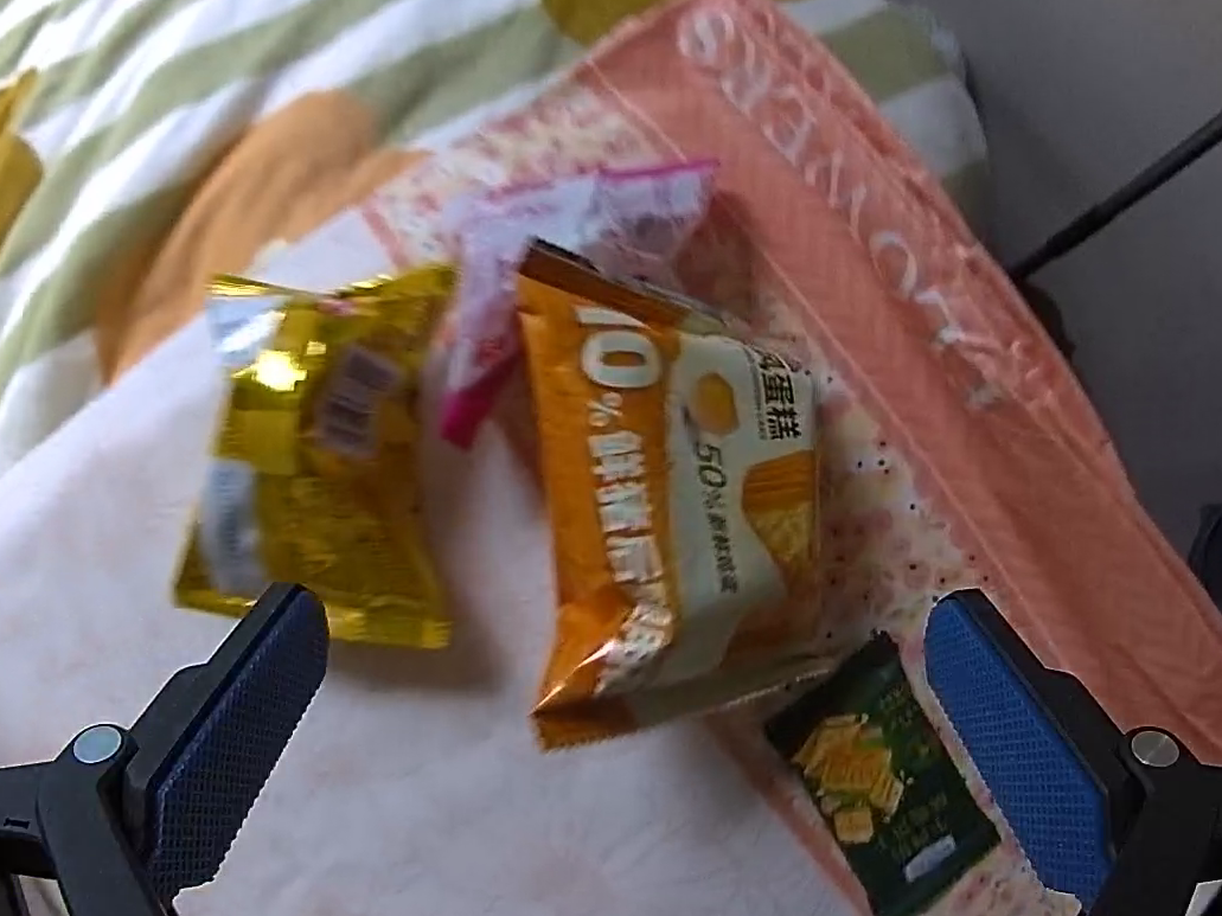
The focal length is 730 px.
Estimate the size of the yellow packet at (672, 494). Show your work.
Actual size ≈ 10.4 cm
Edge pixels: (665, 297), (680, 715)
Apparent size = √((680 - 665)² + (715 - 297)²) = 418 px
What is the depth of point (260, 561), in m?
0.18
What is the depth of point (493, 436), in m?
0.22
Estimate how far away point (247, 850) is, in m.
0.17
